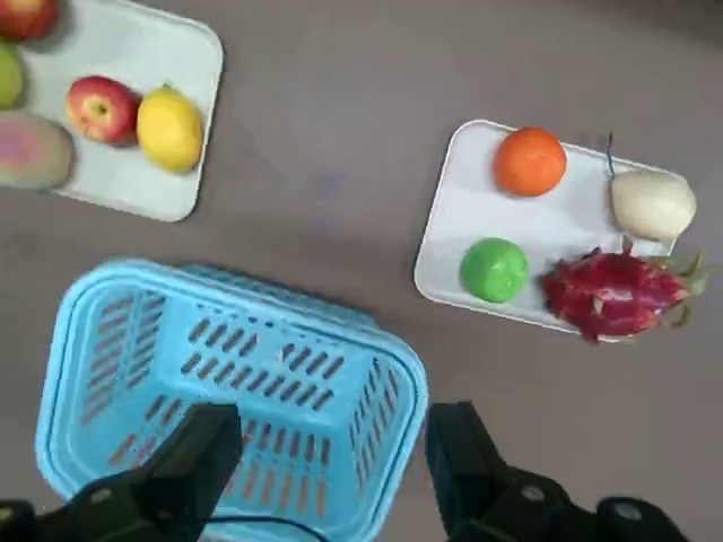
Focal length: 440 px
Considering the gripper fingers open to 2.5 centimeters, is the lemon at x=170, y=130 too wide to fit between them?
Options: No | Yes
Yes
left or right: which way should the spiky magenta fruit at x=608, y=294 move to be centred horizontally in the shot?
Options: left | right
left
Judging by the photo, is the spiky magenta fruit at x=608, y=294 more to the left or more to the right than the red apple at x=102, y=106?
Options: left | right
right
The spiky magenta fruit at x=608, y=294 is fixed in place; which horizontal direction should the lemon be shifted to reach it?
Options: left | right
right
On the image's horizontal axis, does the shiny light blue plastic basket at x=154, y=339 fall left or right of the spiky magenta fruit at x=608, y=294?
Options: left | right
left
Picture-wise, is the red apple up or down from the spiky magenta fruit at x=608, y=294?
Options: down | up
up
